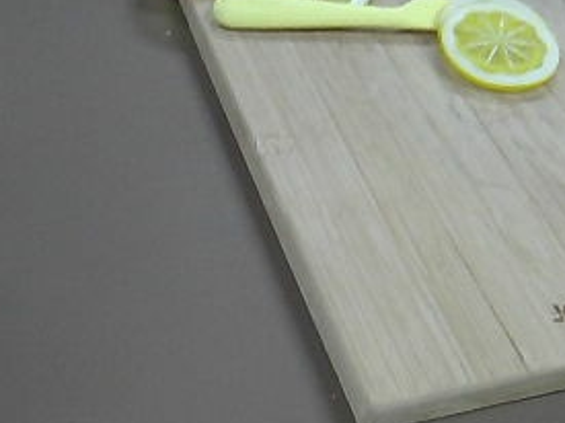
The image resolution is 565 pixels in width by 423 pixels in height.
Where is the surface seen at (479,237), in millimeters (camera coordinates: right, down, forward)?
(81, 11, 394)

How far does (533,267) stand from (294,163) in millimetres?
111

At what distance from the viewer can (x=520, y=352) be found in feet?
1.16

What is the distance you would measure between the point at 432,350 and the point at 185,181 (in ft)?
0.47

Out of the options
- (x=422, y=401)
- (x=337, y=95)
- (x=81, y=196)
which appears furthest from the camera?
(x=337, y=95)

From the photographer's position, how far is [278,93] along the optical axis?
454 mm

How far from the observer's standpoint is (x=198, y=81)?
1.594 feet

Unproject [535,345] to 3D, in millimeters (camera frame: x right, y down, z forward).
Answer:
(95, 50, 354)

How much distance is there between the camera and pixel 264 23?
485 mm

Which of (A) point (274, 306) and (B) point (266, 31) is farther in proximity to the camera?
(B) point (266, 31)

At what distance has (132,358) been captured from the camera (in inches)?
14.04

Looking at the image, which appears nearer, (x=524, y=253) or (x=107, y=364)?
(x=107, y=364)

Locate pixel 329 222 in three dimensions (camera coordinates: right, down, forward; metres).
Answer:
(0.020, 0.005, 0.395)

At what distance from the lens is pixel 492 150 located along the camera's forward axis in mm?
436

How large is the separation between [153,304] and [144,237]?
0.04 meters

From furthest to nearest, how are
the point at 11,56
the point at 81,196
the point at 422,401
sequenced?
the point at 11,56
the point at 81,196
the point at 422,401

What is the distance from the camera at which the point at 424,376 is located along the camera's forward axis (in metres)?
0.34

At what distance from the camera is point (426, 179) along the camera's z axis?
0.42 m

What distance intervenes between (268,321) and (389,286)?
50 millimetres

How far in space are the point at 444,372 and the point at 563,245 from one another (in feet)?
0.29

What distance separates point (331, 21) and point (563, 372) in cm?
22.3

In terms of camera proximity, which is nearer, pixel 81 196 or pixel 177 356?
pixel 177 356

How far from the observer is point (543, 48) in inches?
18.98
